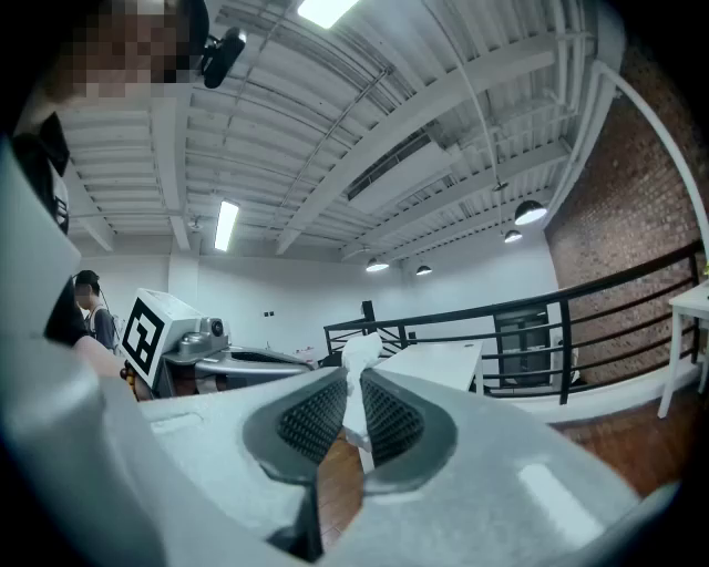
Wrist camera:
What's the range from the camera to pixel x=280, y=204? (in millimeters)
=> 2458
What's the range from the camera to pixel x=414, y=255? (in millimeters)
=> 6808
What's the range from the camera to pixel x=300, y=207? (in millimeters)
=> 2638
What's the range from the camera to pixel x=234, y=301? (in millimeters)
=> 2843
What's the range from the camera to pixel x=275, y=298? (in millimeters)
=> 3427
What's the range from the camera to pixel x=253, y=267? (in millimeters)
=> 3217
